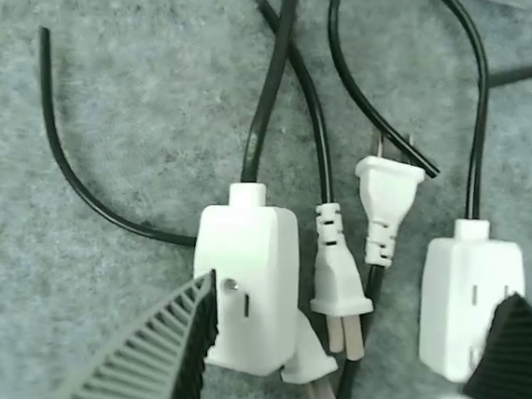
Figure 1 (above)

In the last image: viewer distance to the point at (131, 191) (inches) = 5.5
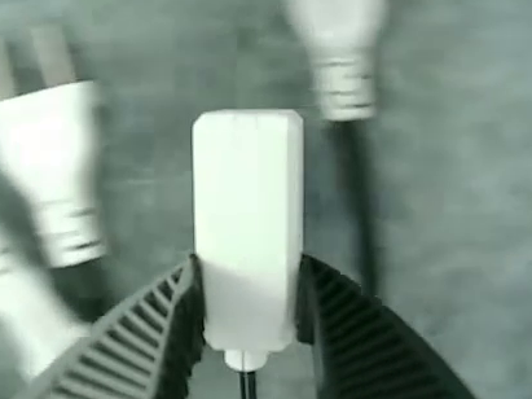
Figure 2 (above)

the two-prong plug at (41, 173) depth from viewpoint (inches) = 5.1
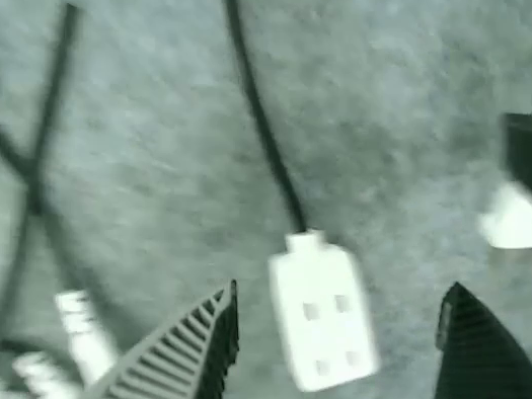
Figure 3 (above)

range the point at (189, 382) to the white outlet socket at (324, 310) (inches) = 3.7
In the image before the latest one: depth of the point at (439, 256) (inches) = 5.8
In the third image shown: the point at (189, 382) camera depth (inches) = 3.3
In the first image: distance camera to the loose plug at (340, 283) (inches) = 5.4
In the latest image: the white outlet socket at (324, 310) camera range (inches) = 6.7
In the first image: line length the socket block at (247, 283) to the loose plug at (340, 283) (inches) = 1.4
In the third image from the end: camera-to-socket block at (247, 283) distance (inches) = 4.5
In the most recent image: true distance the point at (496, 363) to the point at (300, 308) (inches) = 3.6
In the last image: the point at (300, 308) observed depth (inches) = 6.7
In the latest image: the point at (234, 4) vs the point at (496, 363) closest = point at (496, 363)
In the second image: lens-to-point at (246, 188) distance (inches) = 4.6
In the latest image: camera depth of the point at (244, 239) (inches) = 6.5
